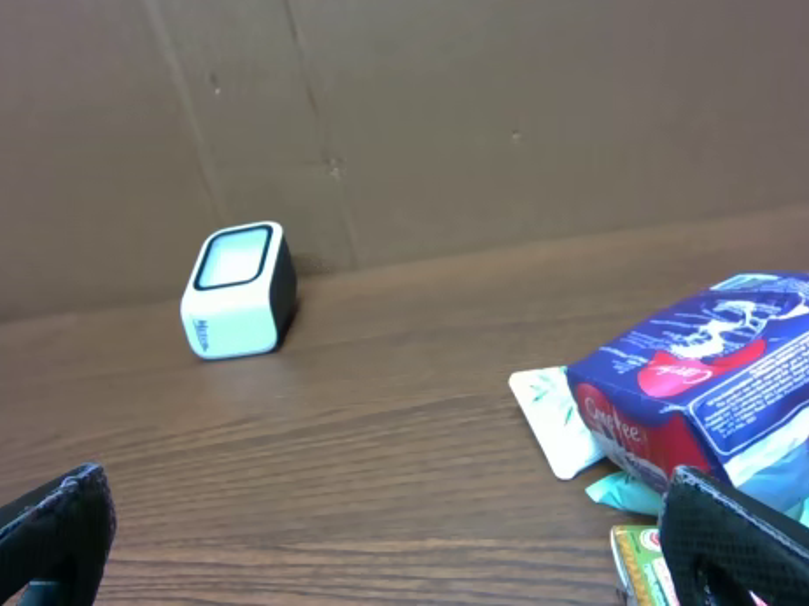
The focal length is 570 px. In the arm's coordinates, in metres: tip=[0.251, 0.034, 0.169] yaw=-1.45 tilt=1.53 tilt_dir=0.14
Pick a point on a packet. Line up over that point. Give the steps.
Packet: pixel (774, 370)
Where the gripper would land: below the picture
Error right in the picture ≈ 0.124 m
Error up in the picture ≈ 0.097 m
Picture right, in the arm's axes = (cos(yaw), sin(yaw)) = (cos(-1.45), sin(-1.45)) = (0.121, -0.993)
Picture up, in the arm's axes = (-sin(yaw), cos(yaw)) = (0.993, 0.121)
Move = error right × picture right + error up × picture up = 0.124 × (0.121, -0.993) + 0.097 × (0.993, 0.121) = (0.111, -0.111) m
Target = tip + move = (0.251, 0.034) + (0.111, -0.111) = (0.362, -0.077) m
Distance to move = √(0.111² + (-0.111)²) = 0.157 m
Lined up before moving (within 0.02 m)? 0.157 ≥ 0.02, so no
